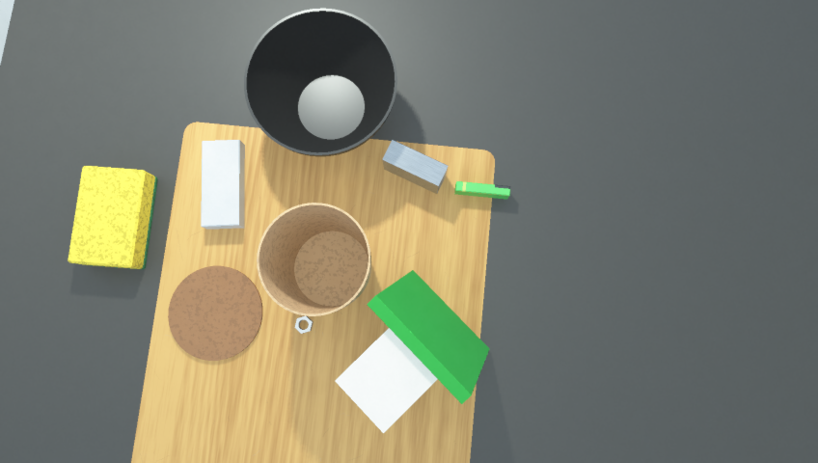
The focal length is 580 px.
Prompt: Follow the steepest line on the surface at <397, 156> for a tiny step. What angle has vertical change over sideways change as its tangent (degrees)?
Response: Roughly 0 deg.

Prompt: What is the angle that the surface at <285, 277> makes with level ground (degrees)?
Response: Roughly 85 deg.

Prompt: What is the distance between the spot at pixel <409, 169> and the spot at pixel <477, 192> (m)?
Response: Roughly 0.08 m.

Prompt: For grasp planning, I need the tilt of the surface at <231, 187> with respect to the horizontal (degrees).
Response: Roughly 0 deg.

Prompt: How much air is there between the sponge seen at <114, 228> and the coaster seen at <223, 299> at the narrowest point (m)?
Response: Roughly 0.04 m.

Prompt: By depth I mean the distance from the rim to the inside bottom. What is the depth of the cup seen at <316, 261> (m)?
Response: Roughly 0.11 m.

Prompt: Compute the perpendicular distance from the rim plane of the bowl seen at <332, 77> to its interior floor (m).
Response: Roughly 0.07 m.

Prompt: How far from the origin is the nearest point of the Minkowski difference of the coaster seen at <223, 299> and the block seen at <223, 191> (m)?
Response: Roughly 0.04 m.

